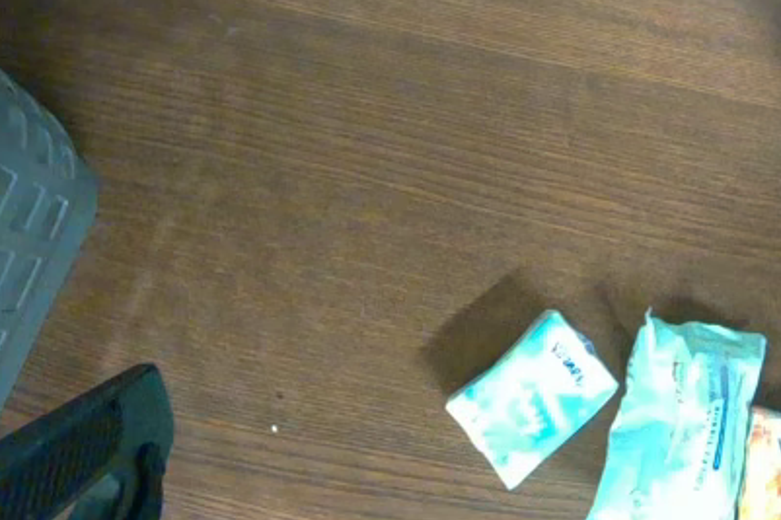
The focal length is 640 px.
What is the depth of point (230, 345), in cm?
34.8
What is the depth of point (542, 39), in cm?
41.0
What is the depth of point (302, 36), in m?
0.406
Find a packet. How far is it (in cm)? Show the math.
Position in the image: (672, 474)
Edge pixels: (618, 417), (745, 439)
Span in pixels = √((745 − 618)² + (439 − 417)²) = 129 px
True span ≈ 6.1 cm
Depth = focal length × true span ÷ span in pixels = 640 × 6.1 ÷ 129 = 30.3 cm
